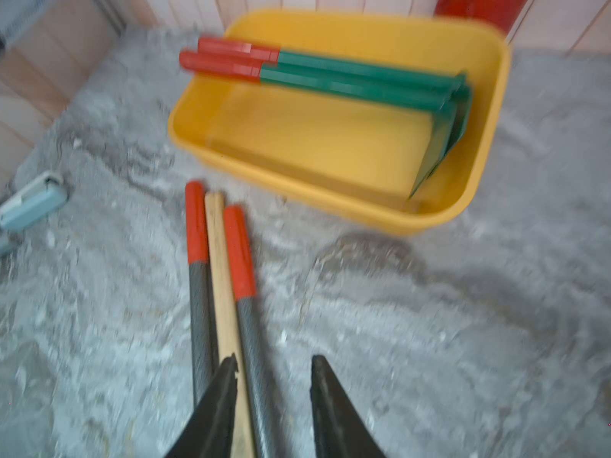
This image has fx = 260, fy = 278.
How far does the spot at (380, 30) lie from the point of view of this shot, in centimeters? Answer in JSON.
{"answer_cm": 33.8}

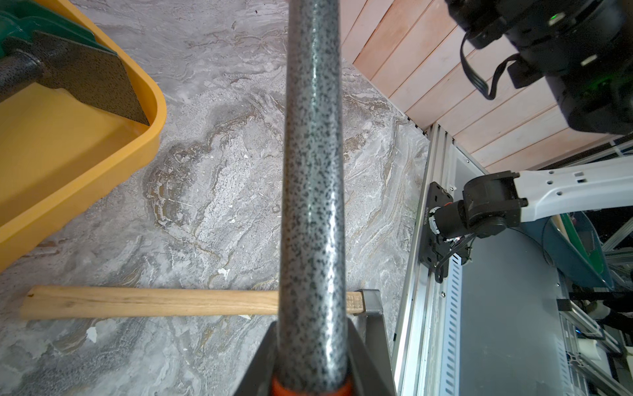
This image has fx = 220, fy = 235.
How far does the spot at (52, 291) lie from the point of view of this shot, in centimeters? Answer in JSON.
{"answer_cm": 18.3}

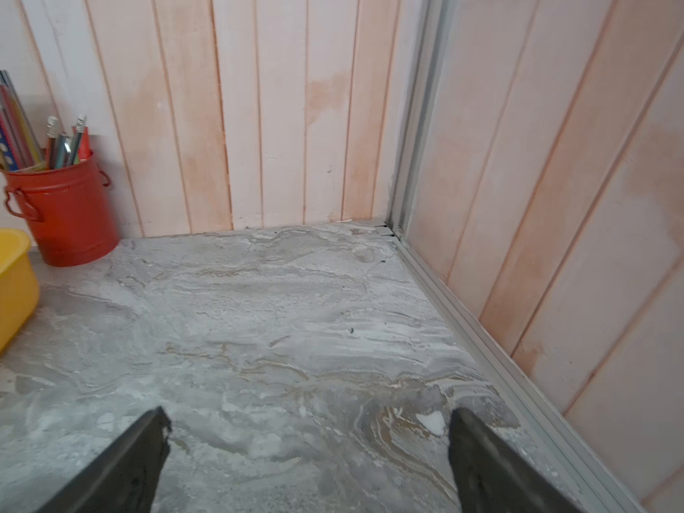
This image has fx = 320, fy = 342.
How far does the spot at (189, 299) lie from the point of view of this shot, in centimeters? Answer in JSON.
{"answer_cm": 34.3}

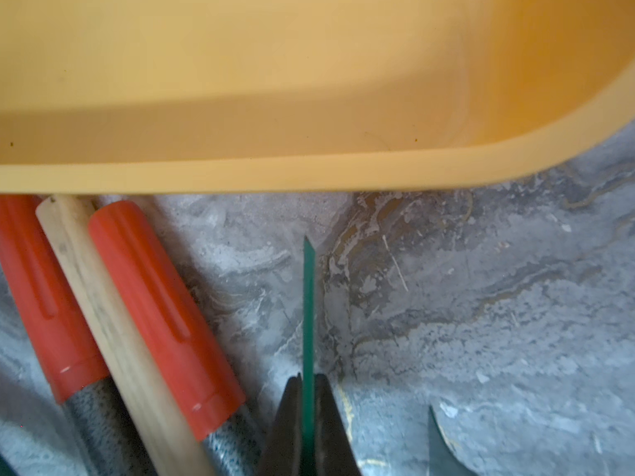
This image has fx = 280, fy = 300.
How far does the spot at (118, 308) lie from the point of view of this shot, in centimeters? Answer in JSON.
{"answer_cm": 13.0}

